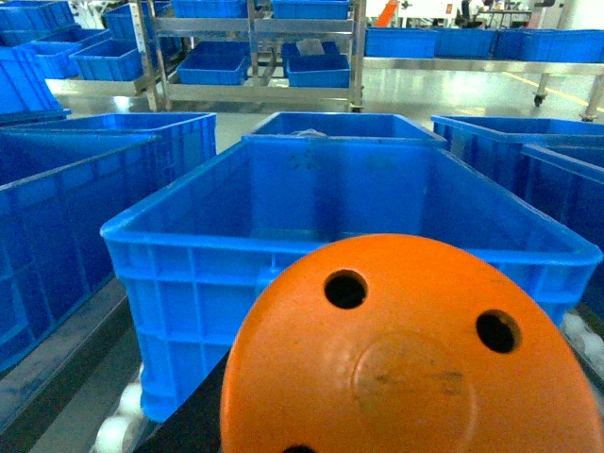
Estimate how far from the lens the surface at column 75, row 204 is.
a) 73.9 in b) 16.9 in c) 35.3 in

b

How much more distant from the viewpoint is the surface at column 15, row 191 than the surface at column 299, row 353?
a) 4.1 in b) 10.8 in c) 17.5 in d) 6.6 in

b

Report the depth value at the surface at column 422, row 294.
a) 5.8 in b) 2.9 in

b

